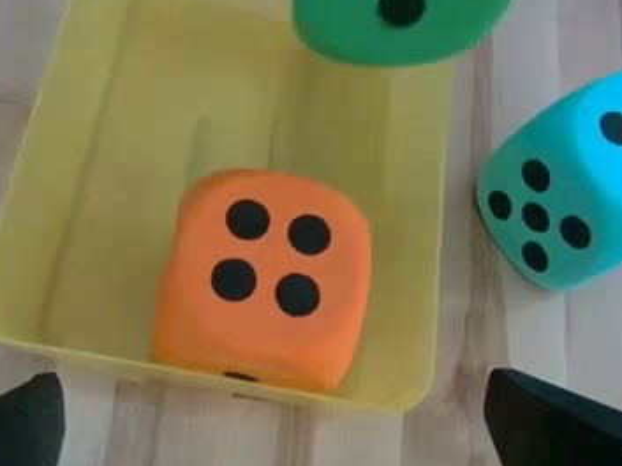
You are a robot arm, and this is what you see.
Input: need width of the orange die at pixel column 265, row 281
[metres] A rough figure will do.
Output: It measures about 0.08 metres.
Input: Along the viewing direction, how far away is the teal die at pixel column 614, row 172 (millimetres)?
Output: The depth is 251 millimetres.
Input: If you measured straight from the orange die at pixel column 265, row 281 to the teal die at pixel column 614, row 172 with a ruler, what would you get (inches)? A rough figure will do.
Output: Roughly 7 inches.
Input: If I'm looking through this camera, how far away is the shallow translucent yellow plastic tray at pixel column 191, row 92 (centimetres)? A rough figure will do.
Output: The camera is 34 centimetres from the shallow translucent yellow plastic tray at pixel column 191, row 92.
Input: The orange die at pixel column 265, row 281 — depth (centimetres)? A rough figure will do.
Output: Somewhere near 22 centimetres.
